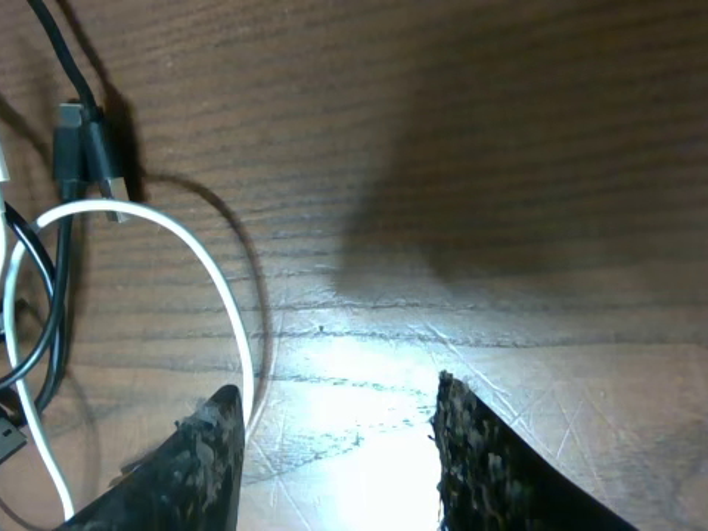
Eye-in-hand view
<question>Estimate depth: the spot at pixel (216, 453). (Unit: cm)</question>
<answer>7.7 cm</answer>
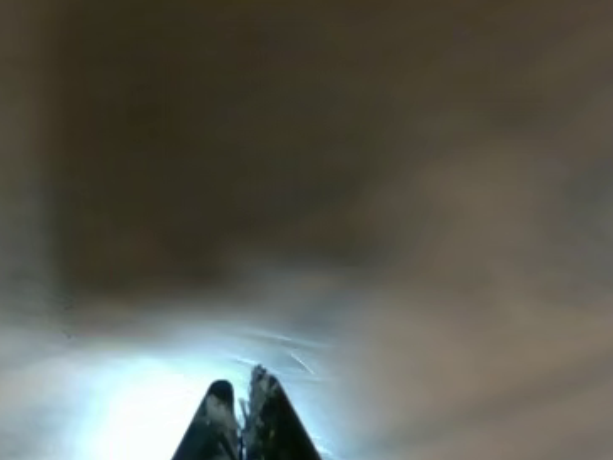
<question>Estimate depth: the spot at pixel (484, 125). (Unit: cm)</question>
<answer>14.2 cm</answer>
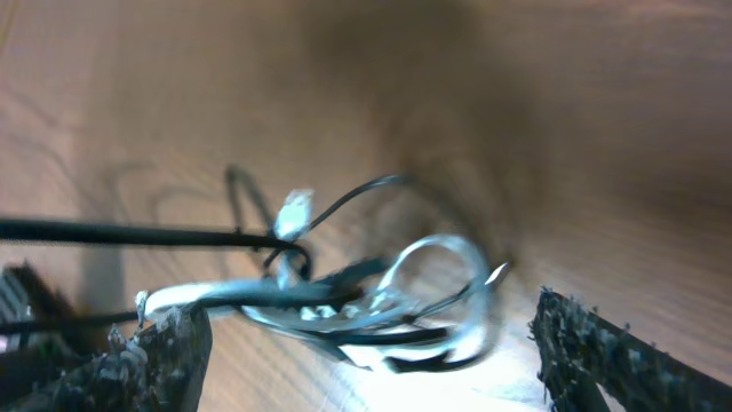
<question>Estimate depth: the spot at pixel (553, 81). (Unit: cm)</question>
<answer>19.8 cm</answer>
